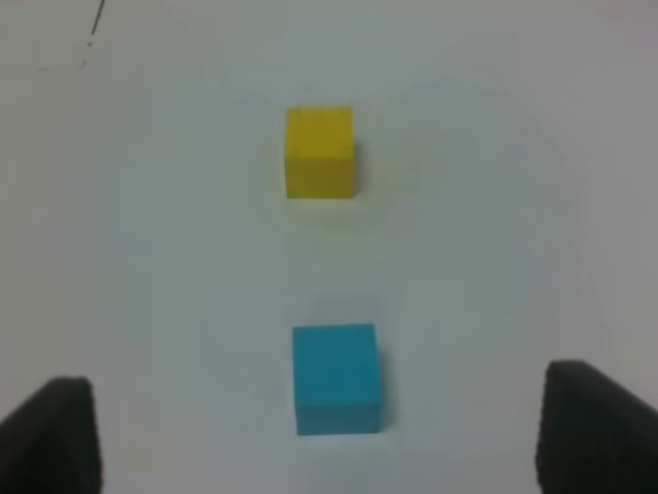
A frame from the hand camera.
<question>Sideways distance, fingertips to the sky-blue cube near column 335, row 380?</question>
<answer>right: 2.5cm</answer>
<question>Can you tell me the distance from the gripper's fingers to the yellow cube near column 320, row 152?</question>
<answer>about 31.4cm</answer>
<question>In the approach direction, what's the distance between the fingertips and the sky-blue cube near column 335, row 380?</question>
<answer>about 18.6cm</answer>
